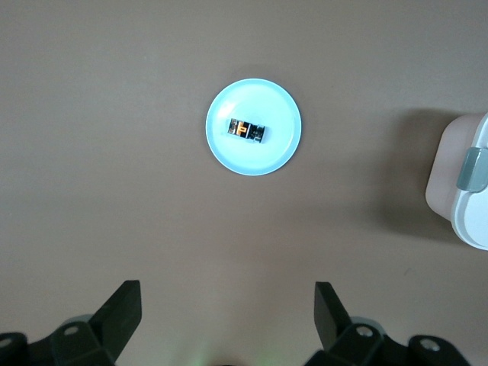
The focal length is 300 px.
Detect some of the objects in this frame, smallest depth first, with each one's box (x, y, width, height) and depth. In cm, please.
white plastic container: [425, 114, 63, 136]; 45.7 cm
black battery: [228, 118, 37, 25]; 55.5 cm
light blue plate: [206, 79, 95, 96]; 57.4 cm

